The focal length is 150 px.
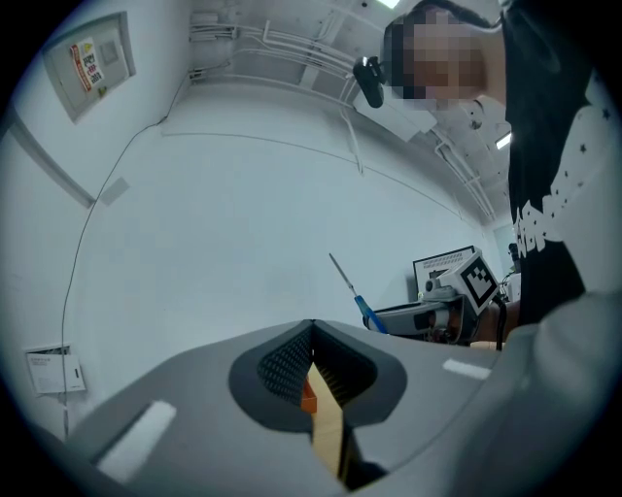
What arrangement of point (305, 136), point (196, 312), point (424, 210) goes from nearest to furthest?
point (196, 312)
point (305, 136)
point (424, 210)

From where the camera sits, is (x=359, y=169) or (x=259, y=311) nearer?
(x=259, y=311)

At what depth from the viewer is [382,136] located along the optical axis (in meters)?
1.647

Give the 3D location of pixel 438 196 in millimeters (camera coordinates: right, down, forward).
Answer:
(1896, -758, 1722)

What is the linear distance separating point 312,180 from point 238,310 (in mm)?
887

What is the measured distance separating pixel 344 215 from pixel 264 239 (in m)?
0.537

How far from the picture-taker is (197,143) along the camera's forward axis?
73.3 centimetres

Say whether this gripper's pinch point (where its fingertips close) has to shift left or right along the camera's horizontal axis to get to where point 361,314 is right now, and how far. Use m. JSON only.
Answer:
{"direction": "right", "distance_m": 0.277}

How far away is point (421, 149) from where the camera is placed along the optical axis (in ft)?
6.508

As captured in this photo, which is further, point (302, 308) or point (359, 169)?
point (359, 169)

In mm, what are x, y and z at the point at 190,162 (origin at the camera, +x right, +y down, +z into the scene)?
(-758, -530, 684)

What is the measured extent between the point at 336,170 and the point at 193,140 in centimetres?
108.6

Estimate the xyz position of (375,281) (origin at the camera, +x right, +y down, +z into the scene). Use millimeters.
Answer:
(409, 223, 880)

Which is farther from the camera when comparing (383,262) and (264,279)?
(383,262)

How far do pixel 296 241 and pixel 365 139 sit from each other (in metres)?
1.553

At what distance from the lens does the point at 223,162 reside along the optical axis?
2.505 ft

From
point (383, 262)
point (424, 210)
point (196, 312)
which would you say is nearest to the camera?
point (196, 312)

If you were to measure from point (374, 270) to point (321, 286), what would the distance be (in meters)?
0.393

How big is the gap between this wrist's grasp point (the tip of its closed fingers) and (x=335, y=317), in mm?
705

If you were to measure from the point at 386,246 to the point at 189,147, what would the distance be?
1560 millimetres

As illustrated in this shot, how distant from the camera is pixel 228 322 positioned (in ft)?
1.826

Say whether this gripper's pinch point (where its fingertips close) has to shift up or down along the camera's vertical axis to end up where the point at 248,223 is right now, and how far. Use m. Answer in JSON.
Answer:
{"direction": "up", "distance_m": 0.176}

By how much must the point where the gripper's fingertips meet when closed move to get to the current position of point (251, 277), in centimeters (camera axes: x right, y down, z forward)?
(-29.1, 8.7, 54.2)

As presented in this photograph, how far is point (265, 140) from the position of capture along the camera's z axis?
3.030ft

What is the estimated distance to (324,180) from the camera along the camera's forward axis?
983 millimetres

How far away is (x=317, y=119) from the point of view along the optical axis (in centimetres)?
121.4

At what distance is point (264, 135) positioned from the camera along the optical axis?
36.71 inches
